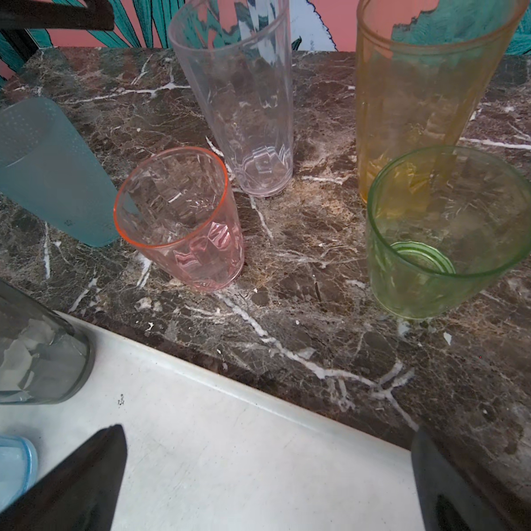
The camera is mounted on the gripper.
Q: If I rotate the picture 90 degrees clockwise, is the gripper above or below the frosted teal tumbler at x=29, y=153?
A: below
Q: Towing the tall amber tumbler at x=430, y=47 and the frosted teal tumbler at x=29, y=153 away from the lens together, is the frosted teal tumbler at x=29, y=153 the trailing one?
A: no
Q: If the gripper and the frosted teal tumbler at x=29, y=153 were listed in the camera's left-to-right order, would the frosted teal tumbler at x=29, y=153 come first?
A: yes
